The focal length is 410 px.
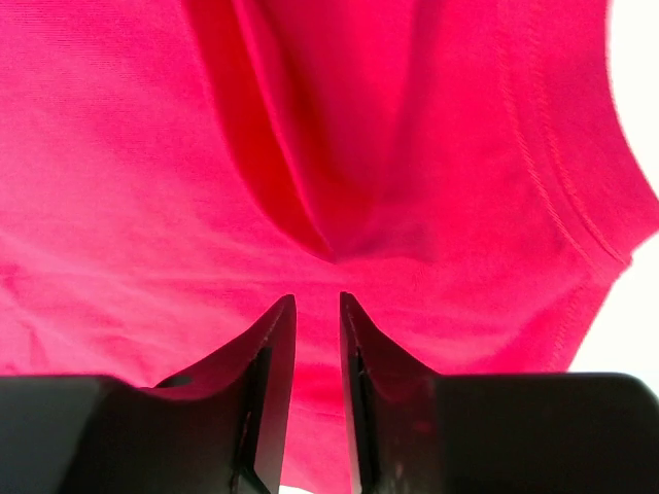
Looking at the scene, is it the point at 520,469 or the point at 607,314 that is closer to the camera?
the point at 520,469

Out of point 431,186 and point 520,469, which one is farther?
point 431,186

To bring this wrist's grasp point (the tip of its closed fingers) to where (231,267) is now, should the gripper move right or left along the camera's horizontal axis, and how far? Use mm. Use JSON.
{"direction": "left", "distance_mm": 40}

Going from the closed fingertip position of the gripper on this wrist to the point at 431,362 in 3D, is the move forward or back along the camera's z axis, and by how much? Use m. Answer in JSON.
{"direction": "forward", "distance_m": 0.047}

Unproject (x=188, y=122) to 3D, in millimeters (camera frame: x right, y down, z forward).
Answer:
(-50, -45, 143)

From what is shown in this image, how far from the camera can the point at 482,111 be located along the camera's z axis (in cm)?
12.3

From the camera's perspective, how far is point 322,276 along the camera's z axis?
17.5cm

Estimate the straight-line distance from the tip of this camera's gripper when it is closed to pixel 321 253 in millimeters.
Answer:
25

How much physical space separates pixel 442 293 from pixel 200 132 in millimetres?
113

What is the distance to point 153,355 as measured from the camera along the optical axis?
9.57 inches

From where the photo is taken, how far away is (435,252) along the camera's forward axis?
0.521 feet

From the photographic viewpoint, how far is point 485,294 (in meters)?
0.165

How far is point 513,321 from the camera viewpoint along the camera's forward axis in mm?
170

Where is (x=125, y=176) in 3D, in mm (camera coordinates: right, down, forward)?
(-83, -30, 163)

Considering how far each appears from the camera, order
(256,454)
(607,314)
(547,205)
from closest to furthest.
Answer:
1. (256,454)
2. (547,205)
3. (607,314)

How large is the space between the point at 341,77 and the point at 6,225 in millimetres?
180

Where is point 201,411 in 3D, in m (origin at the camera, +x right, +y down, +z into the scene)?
(-0.016, 0.020, 0.050)

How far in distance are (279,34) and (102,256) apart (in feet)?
0.463

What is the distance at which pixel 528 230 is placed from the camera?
0.145m

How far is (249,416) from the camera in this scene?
0.079m

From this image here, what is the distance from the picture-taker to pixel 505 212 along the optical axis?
5.61 inches

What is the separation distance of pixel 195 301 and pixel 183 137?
0.088 meters

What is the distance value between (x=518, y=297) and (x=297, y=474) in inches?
9.14

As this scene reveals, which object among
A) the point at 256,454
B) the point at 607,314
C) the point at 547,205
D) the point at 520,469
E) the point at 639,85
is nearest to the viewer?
the point at 520,469

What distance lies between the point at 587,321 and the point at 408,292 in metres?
0.074

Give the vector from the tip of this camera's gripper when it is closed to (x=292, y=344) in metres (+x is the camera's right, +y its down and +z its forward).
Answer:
(-0.009, 0.016, 0.004)

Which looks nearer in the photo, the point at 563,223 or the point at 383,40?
the point at 383,40
